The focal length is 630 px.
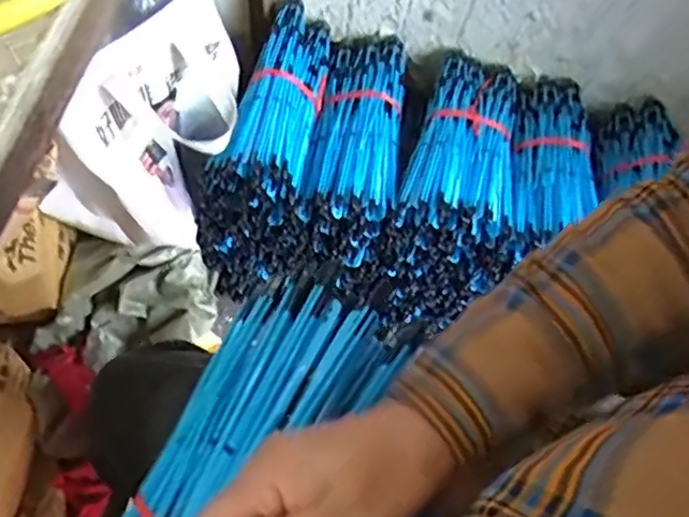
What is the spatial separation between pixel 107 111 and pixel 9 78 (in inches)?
14.94

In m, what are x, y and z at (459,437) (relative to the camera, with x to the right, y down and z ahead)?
(0.048, 0.075, 0.268)

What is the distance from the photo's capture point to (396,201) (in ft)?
2.504

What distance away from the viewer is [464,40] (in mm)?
897

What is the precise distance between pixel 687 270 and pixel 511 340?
82mm

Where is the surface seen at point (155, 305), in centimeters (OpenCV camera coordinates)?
(-29.1, 7.2, 94.3)

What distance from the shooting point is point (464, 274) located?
84.0 centimetres

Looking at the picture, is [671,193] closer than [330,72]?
Yes

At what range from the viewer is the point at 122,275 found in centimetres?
91.2

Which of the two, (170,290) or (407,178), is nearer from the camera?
(407,178)

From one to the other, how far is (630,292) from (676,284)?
0.78 inches

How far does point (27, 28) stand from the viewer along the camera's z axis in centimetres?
37.0

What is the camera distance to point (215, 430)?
13.83 inches

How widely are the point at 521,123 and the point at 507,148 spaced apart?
0.242 ft

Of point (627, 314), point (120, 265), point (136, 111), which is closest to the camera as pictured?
point (627, 314)

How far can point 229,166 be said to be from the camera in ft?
2.490

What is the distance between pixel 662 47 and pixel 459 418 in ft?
2.468

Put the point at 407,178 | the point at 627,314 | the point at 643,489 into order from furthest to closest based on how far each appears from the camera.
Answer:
1. the point at 407,178
2. the point at 627,314
3. the point at 643,489

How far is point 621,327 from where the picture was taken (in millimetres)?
289

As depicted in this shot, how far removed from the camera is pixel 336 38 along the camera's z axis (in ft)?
3.048

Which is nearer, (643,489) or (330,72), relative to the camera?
(643,489)

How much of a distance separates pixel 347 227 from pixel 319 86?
0.206 metres

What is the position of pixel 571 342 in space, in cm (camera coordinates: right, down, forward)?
(10.0, 3.8, 28.8)
